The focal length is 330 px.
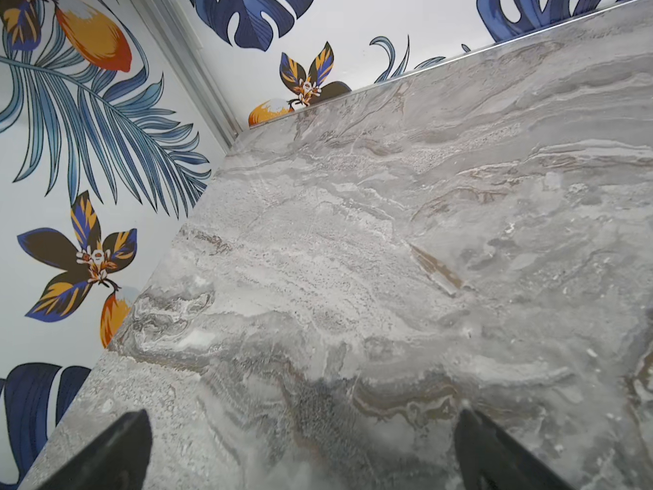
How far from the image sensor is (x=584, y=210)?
8.31 inches

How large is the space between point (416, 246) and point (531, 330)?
0.279ft

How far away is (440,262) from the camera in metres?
0.223

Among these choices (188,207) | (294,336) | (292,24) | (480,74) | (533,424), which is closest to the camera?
(533,424)

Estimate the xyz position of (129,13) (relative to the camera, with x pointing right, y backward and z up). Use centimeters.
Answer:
(-23.0, -36.7, 25.1)

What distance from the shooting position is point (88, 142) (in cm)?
31.3

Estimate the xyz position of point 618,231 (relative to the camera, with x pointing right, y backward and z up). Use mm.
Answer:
(161, -195, 7)

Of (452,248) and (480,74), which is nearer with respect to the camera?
(452,248)

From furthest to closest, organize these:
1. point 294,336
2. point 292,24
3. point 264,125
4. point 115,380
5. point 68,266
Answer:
point 264,125 → point 292,24 → point 68,266 → point 115,380 → point 294,336

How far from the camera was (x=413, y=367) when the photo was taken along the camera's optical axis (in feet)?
0.606

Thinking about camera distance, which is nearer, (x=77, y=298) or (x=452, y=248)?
(x=452, y=248)

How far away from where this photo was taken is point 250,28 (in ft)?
1.516

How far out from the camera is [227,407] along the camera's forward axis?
0.208 metres

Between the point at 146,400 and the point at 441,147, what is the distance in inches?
12.21

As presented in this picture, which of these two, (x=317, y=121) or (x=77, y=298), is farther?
(x=317, y=121)

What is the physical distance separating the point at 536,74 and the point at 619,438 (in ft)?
0.974

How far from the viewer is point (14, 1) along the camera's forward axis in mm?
267

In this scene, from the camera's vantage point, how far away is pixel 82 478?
2.62 inches

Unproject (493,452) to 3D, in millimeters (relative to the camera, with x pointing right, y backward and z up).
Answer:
(42, -87, -49)

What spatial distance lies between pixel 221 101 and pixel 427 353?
45.6 centimetres

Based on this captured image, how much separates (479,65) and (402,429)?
363 millimetres

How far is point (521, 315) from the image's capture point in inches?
7.20

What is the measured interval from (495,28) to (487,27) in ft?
0.033
